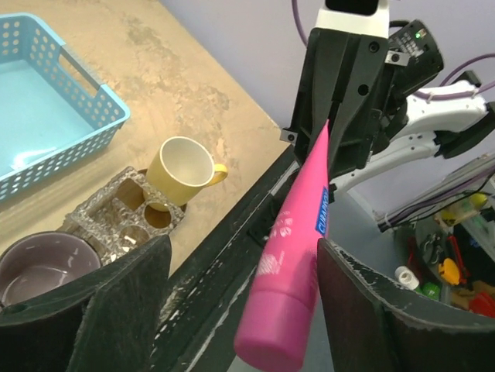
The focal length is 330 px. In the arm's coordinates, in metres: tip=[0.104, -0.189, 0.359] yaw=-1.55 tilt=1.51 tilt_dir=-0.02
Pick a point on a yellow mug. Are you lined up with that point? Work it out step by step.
Yellow mug: at (183, 170)
Going straight down, the gripper lands at: (79, 364)
Offset right in the image ≈ 0.049 m
Offset up in the image ≈ 0.248 m
Image right, in the arm's axes = (cos(yaw), sin(yaw)) = (cos(-1.55), sin(-1.55)) = (0.021, -1.000)
Image up, in the arm's axes = (-sin(yaw), cos(yaw)) = (1.000, 0.021)
Move = offset right · image right + offset up · image up = 0.049 · (0.021, -1.000) + 0.248 · (1.000, 0.021) = (0.249, -0.044) m
New position = tip + move = (0.104, -0.189) + (0.249, -0.044) = (0.353, -0.233) m
Length of the move = √(0.249² + (-0.044)²) = 0.253 m
Lined up (within 0.02 m)? 0.253 ≥ 0.02, so no
